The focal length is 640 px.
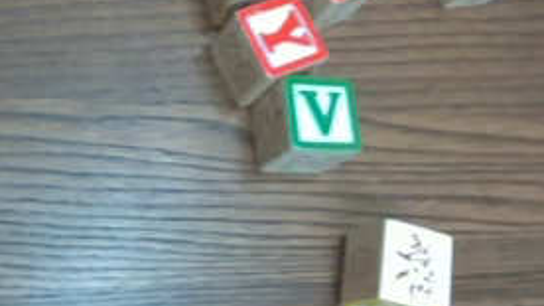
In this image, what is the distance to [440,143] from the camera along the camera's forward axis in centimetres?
30.9

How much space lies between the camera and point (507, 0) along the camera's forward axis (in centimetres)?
35.6

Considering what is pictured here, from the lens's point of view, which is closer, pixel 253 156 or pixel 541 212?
pixel 253 156

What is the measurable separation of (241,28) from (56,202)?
0.096 m

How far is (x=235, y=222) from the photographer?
25.4 cm

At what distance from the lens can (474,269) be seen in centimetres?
29.5

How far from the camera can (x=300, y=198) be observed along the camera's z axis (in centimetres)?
27.0

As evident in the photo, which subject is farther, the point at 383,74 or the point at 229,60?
the point at 383,74

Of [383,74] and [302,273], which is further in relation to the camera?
[383,74]

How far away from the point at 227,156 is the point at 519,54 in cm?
17.2

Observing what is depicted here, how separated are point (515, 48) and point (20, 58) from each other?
0.801 ft

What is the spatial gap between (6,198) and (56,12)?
0.260 feet

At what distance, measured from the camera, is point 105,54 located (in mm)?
252

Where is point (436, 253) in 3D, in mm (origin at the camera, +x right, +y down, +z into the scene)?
(60, 38, 251)

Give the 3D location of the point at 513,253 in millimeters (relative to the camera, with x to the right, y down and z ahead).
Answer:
(105, 45, 307)

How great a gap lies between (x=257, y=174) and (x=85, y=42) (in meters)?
0.087

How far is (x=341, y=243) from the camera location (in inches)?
10.68

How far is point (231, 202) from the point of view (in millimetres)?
255

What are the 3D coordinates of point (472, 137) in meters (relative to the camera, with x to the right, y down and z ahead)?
(0.090, -0.007, 0.318)

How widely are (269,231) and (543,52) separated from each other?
0.187 m

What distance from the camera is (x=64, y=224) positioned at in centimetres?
22.4
